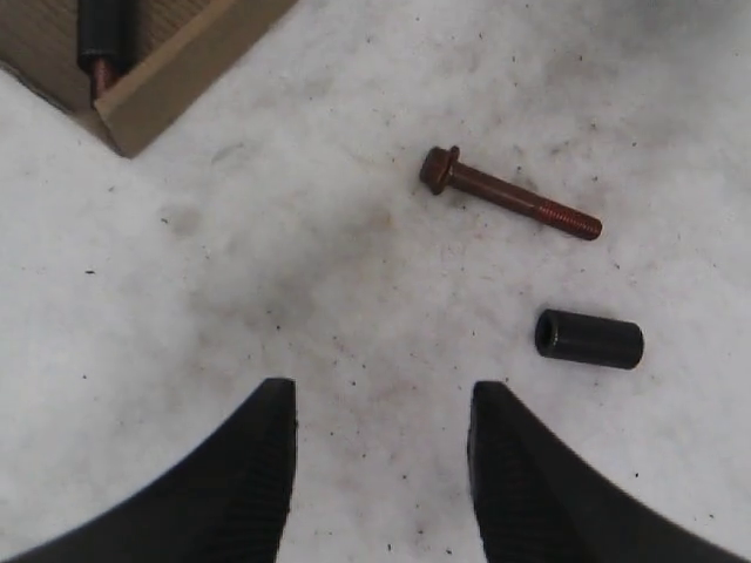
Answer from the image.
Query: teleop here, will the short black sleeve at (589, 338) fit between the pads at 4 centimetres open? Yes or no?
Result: yes
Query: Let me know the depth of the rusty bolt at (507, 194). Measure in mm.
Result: 221 millimetres
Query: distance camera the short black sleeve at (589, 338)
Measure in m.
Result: 0.206 metres
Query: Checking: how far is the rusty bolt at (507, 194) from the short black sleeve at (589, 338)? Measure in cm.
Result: 6.0 centimetres
